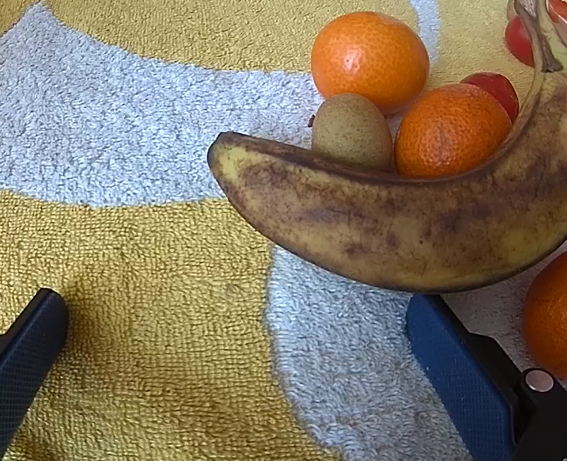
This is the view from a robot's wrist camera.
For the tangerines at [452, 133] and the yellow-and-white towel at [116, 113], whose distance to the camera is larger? the yellow-and-white towel
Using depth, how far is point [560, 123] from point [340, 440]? around 9.7 cm
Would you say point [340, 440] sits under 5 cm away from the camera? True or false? false
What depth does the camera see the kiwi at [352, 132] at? around 11.8 cm
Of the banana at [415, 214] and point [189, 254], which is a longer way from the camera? point [189, 254]
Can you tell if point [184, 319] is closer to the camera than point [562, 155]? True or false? false
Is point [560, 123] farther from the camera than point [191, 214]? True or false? false
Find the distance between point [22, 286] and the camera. around 10.7 cm
